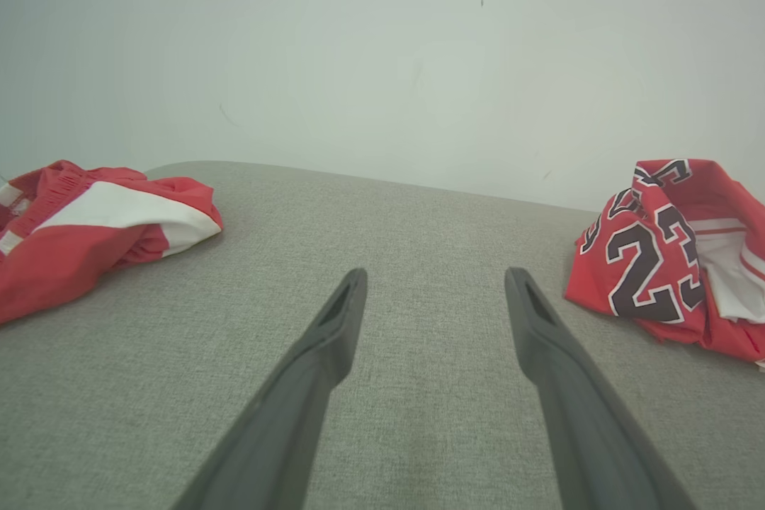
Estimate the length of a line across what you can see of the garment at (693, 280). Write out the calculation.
True size ~ 12.2 cm
Endpoints: (668, 338), (736, 182)
Size in the image = sqrt((736 - 668)**2 + (338 - 182)**2) = 170 px
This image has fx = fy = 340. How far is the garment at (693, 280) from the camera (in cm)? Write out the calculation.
Distance = focal length * true size / size in the image = 340 * 12.2 / 170 = 24.4 cm
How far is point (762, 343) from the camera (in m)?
0.233
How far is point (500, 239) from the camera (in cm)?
34.5
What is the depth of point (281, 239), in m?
0.293
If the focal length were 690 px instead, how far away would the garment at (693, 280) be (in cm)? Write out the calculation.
Distance = focal length * true size / size in the image = 690 * 12.2 / 170 = 49.5 cm
